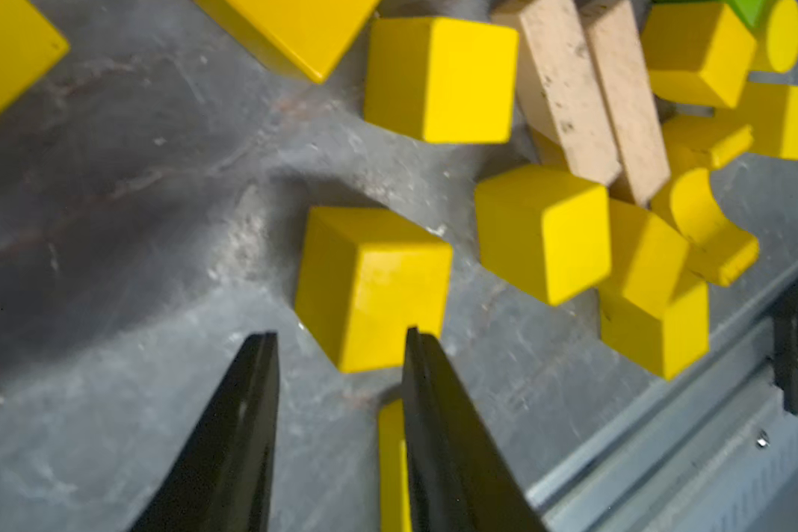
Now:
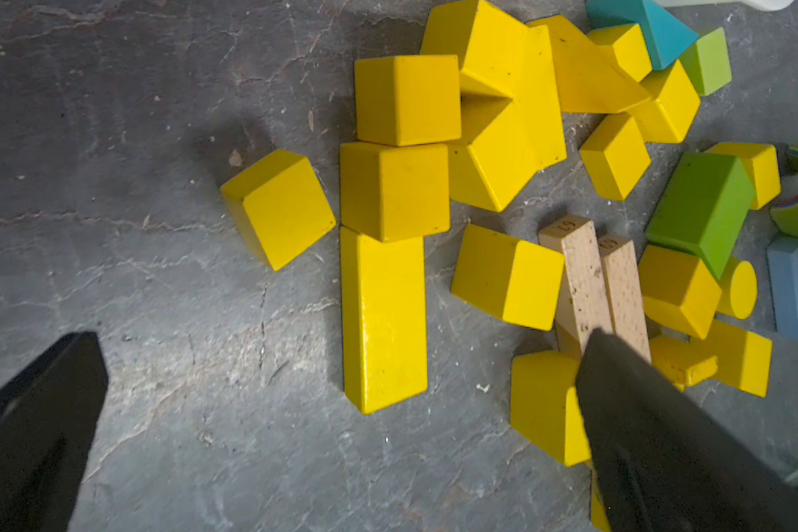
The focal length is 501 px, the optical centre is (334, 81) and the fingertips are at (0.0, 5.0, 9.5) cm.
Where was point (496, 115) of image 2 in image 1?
out of view
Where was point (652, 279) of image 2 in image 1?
[661, 46]
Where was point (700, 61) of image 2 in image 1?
out of view
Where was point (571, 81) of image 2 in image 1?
out of view
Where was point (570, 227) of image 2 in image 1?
out of view
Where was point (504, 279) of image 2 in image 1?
[422, 80]
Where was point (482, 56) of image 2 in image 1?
out of view
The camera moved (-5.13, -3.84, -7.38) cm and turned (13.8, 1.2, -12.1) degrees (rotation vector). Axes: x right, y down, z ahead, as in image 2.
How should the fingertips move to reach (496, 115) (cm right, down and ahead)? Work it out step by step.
In image 1: out of view, so can't triangulate
Depth ≈ 19.7 cm
Right of the camera = (x − centre x) × depth / focal length = (496 − 334) × 19.7 / 501 = 6.4 cm
Down from the camera = (y − centre y) × depth / focal length = (115 − 81) × 19.7 / 501 = 1.3 cm
Offset = (right, down, depth) − fingertips = (6.4, 1.3, 19.7) − (0.0, 5.0, 9.5) = (6.4, -3.7, 10.2) cm
Between the fingers? no
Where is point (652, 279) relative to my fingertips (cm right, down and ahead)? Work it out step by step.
In image 1: (661, 46)
Lens distortion: small, but non-square pixels can throw off triangulation
Depth ≈ 27.2 cm
Right of the camera ≈ 17.3 cm
Down from the camera ≈ 10.1 cm
Offset = (right, down, depth) − fingertips = (17.3, 10.1, 27.2) − (0.0, 5.0, 9.5) = (17.3, 5.1, 17.7) cm
Between the fingers? no
